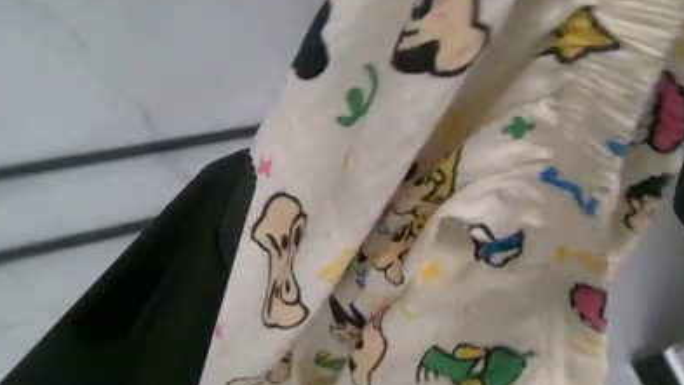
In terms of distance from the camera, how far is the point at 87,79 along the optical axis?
3.567ft

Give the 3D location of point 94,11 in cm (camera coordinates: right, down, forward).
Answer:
(-47.5, -35.4, 116.4)

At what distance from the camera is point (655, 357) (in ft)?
3.121

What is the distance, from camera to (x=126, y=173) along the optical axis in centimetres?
100.9

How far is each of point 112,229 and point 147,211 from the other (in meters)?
0.058

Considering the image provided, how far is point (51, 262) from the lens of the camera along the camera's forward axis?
3.000ft

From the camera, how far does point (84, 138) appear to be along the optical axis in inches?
40.50

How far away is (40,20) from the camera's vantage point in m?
1.129

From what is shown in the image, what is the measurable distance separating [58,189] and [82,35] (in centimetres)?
33.2

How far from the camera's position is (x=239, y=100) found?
1130mm

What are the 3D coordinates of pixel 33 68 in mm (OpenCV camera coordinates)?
(-540, -220, 1076)

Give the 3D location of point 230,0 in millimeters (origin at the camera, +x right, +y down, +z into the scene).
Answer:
(-235, -414, 1253)

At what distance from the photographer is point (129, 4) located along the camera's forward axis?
1.188m

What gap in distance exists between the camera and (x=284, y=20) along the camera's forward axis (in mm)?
1259

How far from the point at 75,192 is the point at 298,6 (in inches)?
24.38
